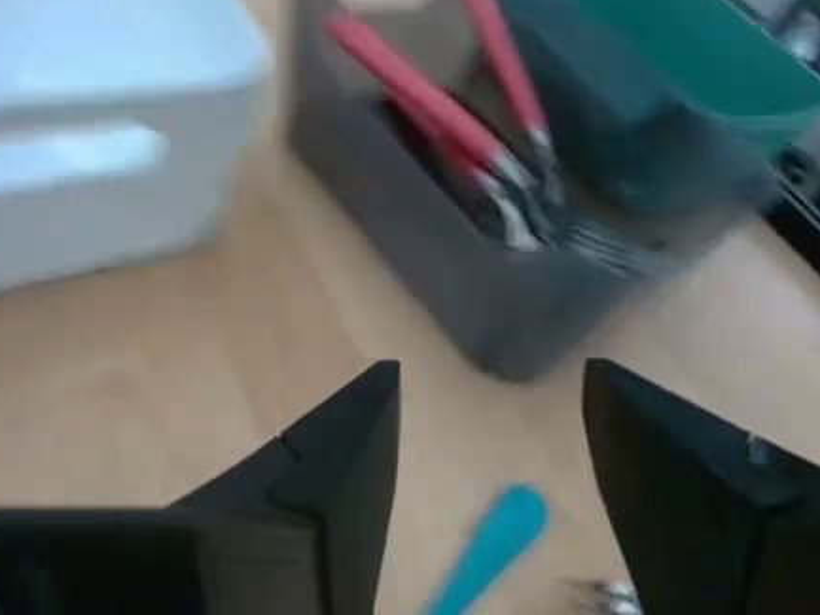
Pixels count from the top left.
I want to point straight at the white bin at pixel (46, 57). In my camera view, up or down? Up
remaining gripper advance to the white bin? 7.4 inches
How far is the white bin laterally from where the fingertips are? Left: 7.1 inches
